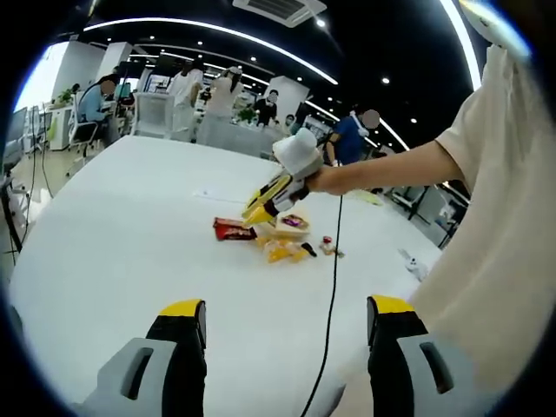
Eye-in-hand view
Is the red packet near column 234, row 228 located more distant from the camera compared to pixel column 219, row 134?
No
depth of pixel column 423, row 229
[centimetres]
401.6 cm
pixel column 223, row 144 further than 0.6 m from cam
Yes
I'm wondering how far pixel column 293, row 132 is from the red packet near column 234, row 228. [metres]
3.934 m
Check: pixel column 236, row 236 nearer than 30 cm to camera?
No
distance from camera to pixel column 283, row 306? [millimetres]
299 mm
